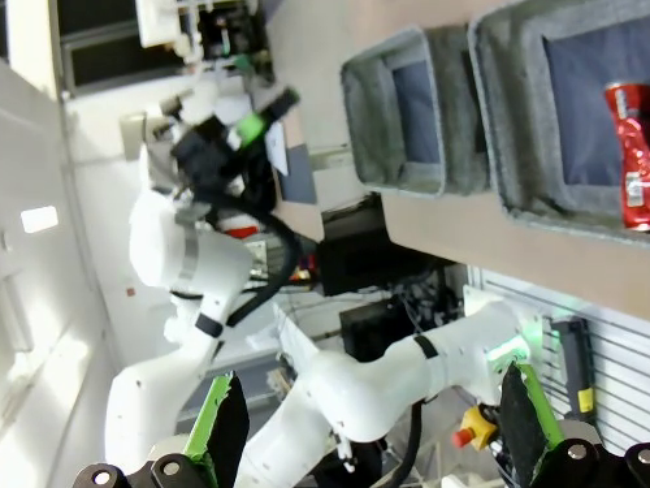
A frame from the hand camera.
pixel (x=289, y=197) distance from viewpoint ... 212 cm.
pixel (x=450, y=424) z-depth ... 252 cm.
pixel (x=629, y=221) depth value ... 35 cm.
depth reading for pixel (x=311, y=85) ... 379 cm.
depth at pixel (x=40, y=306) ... 326 cm.
